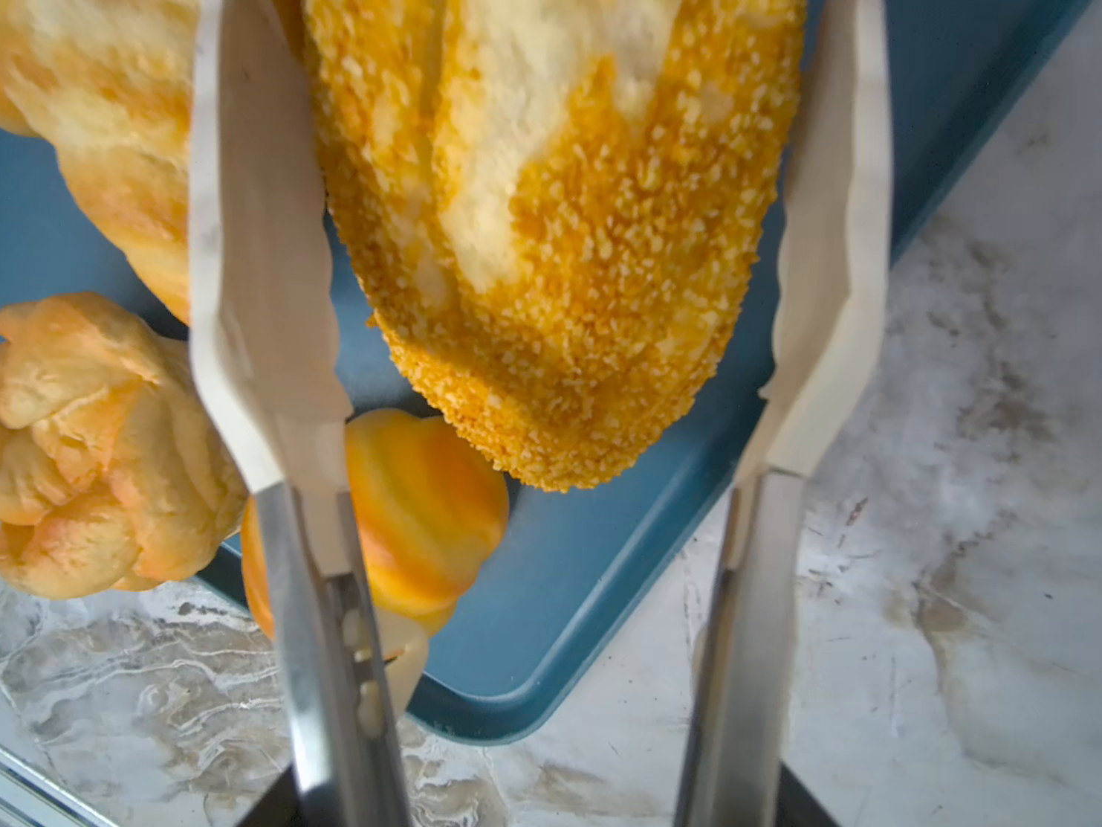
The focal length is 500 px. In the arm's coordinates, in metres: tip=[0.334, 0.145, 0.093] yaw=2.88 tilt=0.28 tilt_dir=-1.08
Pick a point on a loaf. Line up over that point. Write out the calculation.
Loaf: at (565, 270)
Spot straight below the gripper: (582, 546)
Error right in the picture ≈ 0.003 m
Error up in the picture ≈ 0.077 m
Picture right, in the arm's axes = (cos(yaw), sin(yaw)) = (cos(2.88), sin(2.88)) = (-0.966, 0.259)
Picture up, in the arm's axes = (-sin(yaw), cos(yaw)) = (-0.259, -0.966)
Move = error right * picture right + error up * picture up = 0.003 * (-0.966, 0.259) + 0.077 * (-0.259, -0.966) = (-0.023, -0.074) m
Target = tip + move = (0.334, 0.145) + (-0.023, -0.074) = (0.311, 0.071) m
Distance to move = sqrt((-0.023)^2 + (-0.074)^2) = 0.077 m
Already lined up (within 0.02 m)? 0.077 >= 0.02, so no
